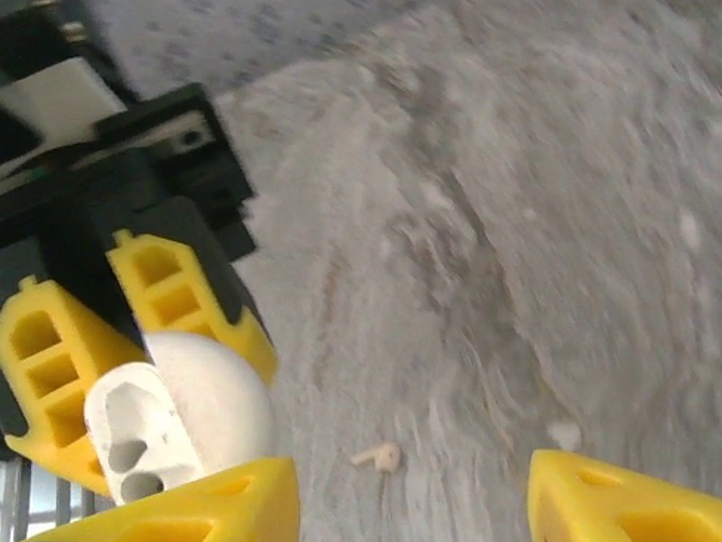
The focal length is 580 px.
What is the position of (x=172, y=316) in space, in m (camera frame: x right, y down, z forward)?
(-0.050, 0.012, 0.158)

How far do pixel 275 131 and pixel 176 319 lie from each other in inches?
18.64

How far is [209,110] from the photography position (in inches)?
7.00

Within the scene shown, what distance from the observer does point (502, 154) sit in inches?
19.25

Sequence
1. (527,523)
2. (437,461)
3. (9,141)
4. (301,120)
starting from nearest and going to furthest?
(9,141) → (527,523) → (437,461) → (301,120)

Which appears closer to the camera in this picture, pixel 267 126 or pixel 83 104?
pixel 83 104

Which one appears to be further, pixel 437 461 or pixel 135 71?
pixel 135 71

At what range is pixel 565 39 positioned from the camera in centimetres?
56.5

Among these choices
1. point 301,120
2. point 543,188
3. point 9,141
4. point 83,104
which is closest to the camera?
point 9,141

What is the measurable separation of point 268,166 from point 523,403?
344 millimetres

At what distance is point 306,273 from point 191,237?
0.31 metres

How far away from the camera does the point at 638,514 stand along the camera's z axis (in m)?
0.07

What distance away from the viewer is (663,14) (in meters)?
0.55

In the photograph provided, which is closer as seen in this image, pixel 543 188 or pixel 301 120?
pixel 543 188

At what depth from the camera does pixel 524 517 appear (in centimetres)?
31.2

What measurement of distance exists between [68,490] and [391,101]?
0.43m

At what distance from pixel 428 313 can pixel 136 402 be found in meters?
0.29

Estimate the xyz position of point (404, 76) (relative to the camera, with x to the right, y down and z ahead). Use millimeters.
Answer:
(46, -204, 602)

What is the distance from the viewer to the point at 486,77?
563mm

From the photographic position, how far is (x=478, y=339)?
0.39 meters

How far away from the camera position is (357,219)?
49.1 centimetres

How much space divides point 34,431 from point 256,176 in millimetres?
439

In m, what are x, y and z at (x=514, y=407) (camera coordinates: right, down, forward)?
(0.095, 0.085, 0.352)
